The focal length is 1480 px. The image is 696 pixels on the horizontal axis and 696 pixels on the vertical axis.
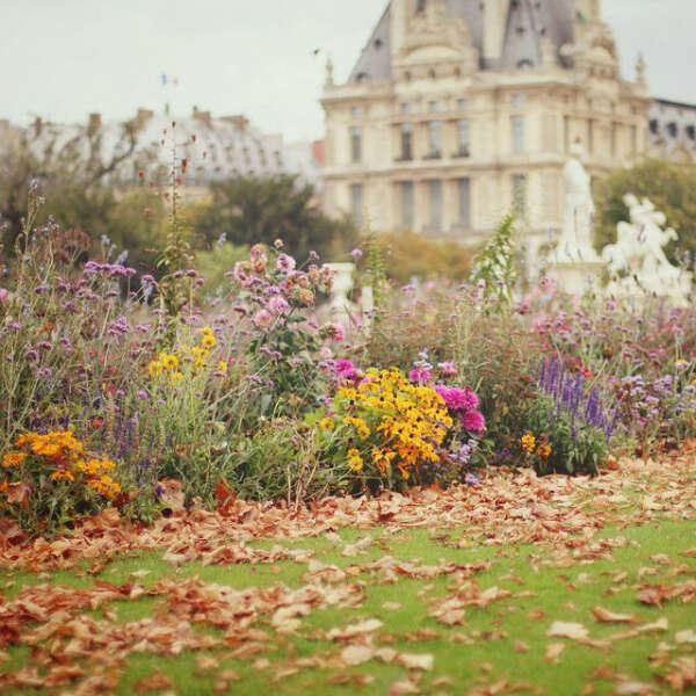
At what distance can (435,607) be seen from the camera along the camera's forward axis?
6.51 meters

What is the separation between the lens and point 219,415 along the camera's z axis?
392 inches

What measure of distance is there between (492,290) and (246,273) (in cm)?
383

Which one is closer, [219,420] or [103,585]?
[103,585]

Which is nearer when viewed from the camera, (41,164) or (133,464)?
(133,464)

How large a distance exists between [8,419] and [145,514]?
3.17ft

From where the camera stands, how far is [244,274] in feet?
35.2

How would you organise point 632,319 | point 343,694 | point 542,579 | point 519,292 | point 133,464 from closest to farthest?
point 343,694 < point 542,579 < point 133,464 < point 632,319 < point 519,292

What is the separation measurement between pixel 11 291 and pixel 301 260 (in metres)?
53.5

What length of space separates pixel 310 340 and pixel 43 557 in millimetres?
3324

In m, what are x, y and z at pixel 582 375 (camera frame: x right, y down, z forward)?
(1.86, 0.22, 11.69)

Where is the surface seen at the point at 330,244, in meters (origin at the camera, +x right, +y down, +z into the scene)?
(-0.79, -4.58, 65.25)

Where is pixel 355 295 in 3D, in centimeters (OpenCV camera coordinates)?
(9, -64, 1794)

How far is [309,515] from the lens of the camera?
9.02 metres

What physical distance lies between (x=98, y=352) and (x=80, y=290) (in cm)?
51

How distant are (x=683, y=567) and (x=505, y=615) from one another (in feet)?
3.67

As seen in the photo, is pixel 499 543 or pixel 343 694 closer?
pixel 343 694

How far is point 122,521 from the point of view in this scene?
852 cm

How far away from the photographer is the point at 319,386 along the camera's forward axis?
10523 millimetres

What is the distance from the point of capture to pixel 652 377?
1324 cm

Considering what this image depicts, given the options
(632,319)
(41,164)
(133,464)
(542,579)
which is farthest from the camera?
(41,164)

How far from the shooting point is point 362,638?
6078 mm

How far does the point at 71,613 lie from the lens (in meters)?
6.65
